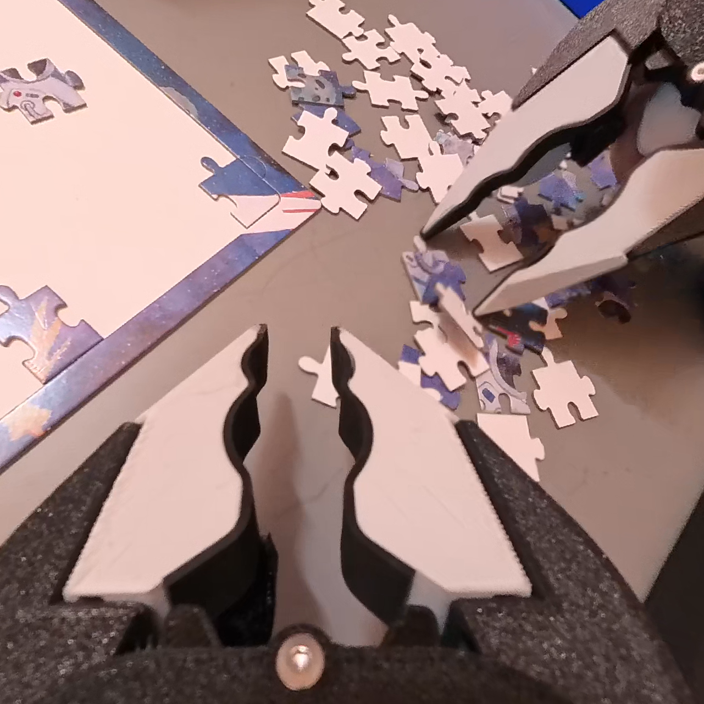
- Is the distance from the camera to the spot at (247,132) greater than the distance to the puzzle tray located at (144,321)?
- yes
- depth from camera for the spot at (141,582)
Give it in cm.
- Roughly 5.9 cm from the viewpoint.
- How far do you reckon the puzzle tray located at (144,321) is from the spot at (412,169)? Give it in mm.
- My estimate is 174 mm.
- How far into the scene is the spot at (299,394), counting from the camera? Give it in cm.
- Looks like 18.5 cm.
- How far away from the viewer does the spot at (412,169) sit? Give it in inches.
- Estimated at 10.4 in.
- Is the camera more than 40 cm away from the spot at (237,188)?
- no
